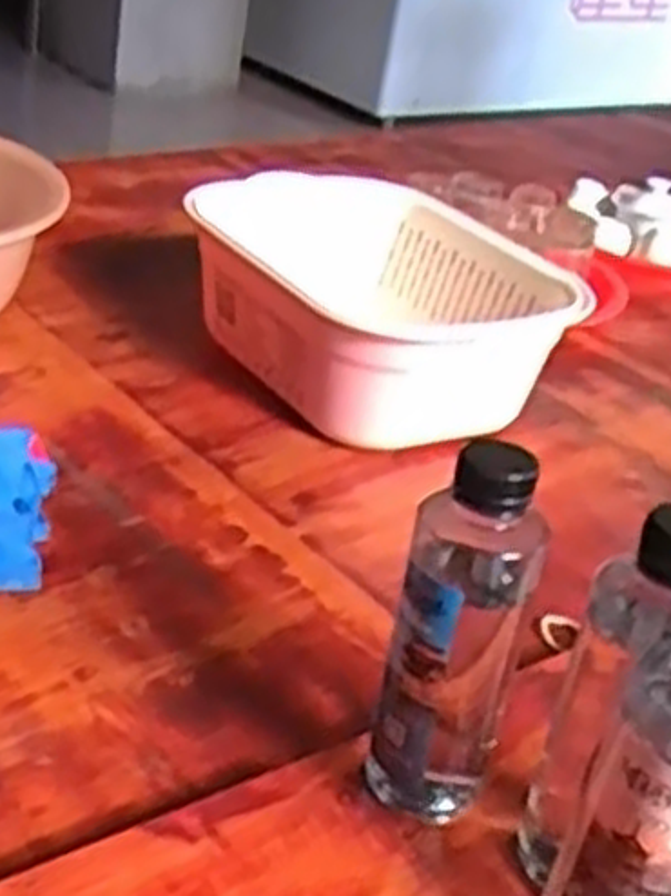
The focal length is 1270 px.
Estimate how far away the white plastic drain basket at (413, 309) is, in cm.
98.6
